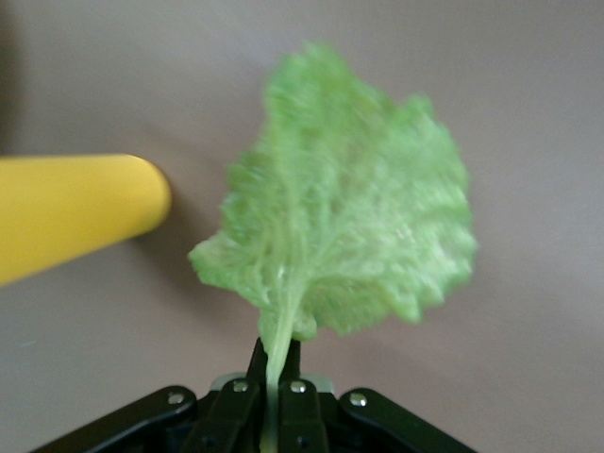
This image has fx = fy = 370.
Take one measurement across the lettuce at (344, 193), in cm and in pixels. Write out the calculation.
True size ≈ 13.7 cm
Edge pixels: (211, 284), (443, 127)
Size in the image = √((443 − 211)² + (284 − 127)²) = 280 px
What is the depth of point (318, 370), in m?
0.23
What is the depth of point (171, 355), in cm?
24.4
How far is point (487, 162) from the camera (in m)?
0.19
